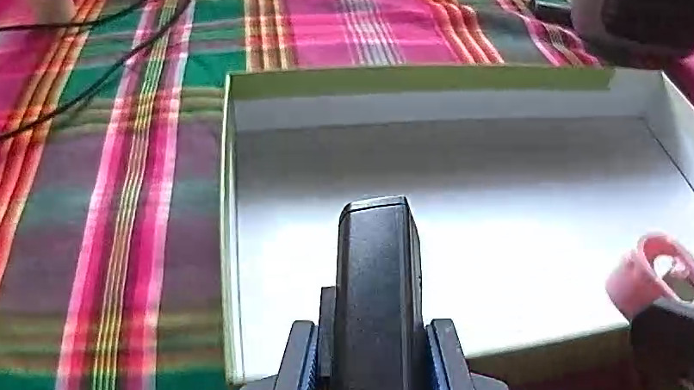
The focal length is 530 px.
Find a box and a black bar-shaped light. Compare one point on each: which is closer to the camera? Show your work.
Box: at (531, 176), depth ≈ 24.9 cm
Black bar-shaped light: at (378, 374), depth ≈ 10.2 cm
Depths: 10.2 < 24.9
Answer: black bar-shaped light
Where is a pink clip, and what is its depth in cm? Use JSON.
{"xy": [636, 281], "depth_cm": 12.6}
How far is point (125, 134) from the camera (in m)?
0.249
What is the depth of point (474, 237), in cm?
22.1
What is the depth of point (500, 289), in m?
0.204
